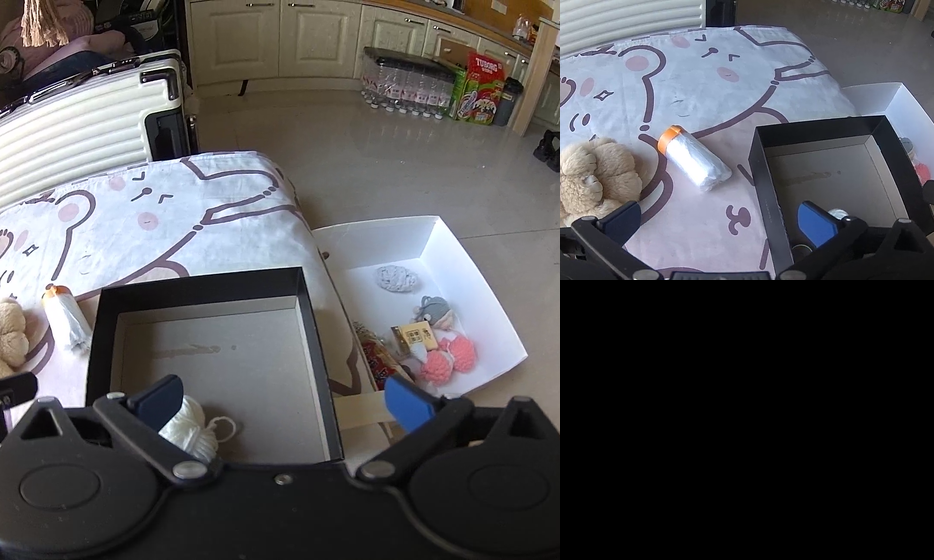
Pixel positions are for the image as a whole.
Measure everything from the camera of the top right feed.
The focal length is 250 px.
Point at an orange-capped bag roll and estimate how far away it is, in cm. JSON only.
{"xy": [695, 159], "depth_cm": 28.2}
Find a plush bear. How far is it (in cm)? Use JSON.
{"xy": [583, 179], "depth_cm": 23.7}
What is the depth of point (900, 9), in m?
1.168
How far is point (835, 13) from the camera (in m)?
1.028
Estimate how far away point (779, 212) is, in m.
0.220
